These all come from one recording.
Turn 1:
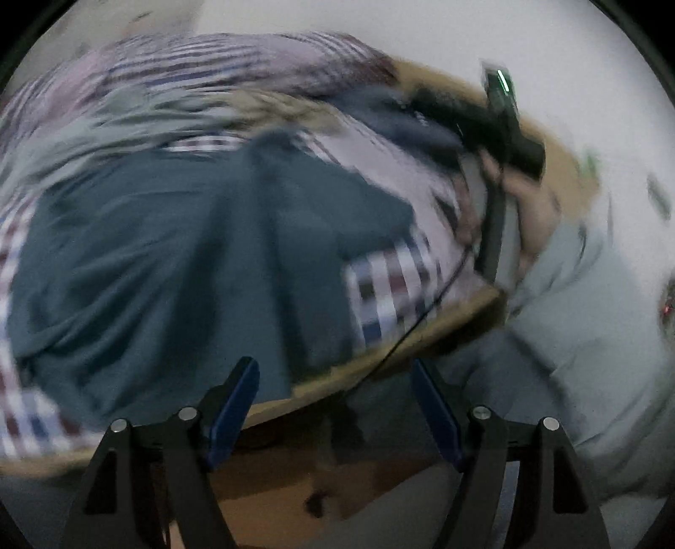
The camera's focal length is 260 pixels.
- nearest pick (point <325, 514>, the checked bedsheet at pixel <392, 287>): The checked bedsheet at pixel <392, 287>
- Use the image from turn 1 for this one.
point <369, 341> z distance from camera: 30.1 cm
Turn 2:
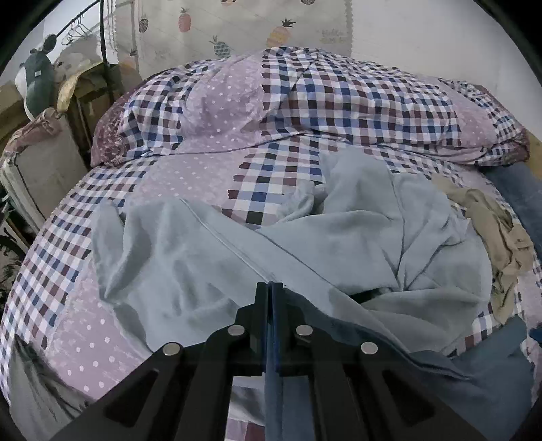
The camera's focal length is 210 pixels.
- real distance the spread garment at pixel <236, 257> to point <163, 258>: 10.8 cm
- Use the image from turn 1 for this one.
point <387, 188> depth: 49.8 cm
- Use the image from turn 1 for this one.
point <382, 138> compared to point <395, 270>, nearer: Point <395, 270>
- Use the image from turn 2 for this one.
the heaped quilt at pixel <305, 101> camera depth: 44.9 cm
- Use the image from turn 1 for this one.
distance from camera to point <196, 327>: 19.5 cm
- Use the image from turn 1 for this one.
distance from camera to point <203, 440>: 6.3 cm
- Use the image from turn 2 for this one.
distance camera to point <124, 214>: 28.1 cm
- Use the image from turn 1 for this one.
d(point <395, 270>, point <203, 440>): 30.4 cm
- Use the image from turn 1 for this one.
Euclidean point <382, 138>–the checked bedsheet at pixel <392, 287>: 73.1 cm
